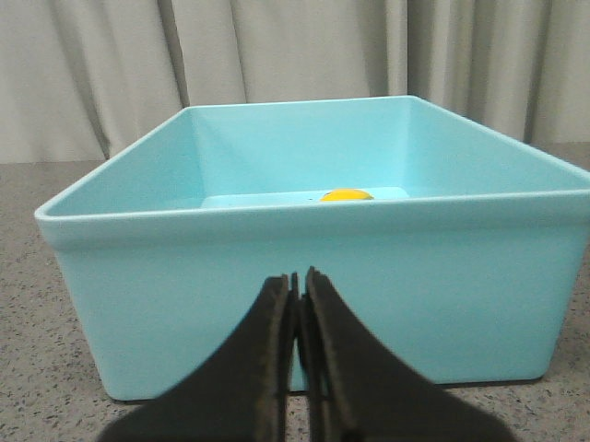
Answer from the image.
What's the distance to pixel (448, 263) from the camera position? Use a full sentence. From the viewpoint of this photo, pixel (448, 263) is 191 mm away.
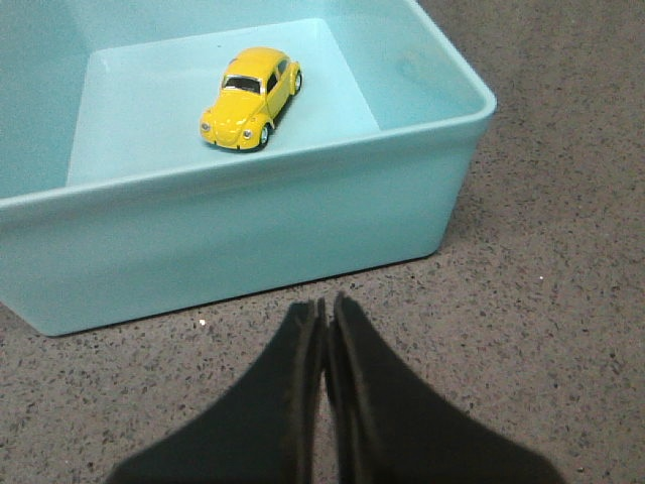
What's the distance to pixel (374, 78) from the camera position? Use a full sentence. From the viewpoint of this photo, pixel (374, 78) is 352 mm away.
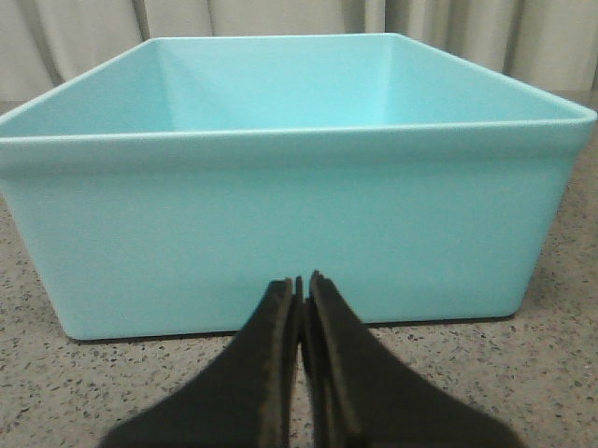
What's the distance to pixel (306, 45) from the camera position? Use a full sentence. From the viewpoint of this photo, pixel (306, 45) is 448 mm away.
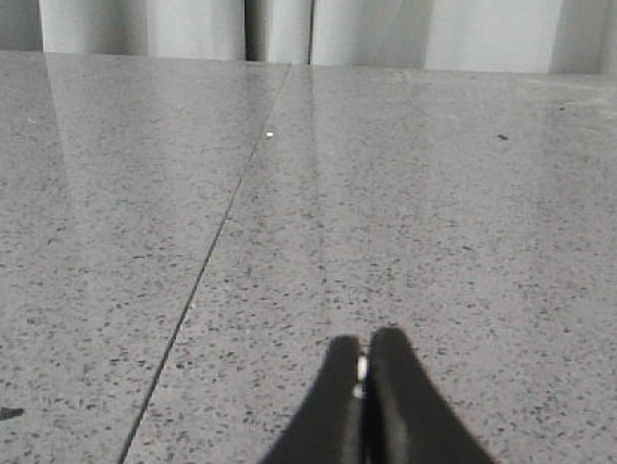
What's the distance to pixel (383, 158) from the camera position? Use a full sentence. From the viewpoint of this photo, pixel (383, 158) is 465 mm away.
